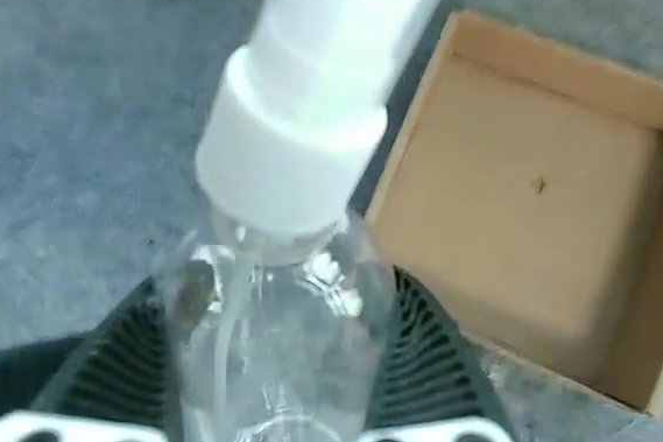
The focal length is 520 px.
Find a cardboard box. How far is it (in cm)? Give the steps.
Pixel: (517, 200)
Endpoints: (498, 345), (618, 64)
Size in the image = sqrt((618 - 498)^2 + (345 - 64)^2) = 306 px
Actual size: about 15.7 cm
Depth = focal length * actual size / size in the image = 520 * 15.7 / 306 = 26.7 cm
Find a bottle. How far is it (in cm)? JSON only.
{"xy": [280, 297], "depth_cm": 9.9}
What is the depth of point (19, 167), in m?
0.328
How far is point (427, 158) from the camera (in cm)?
30.5
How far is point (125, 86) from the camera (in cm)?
33.4
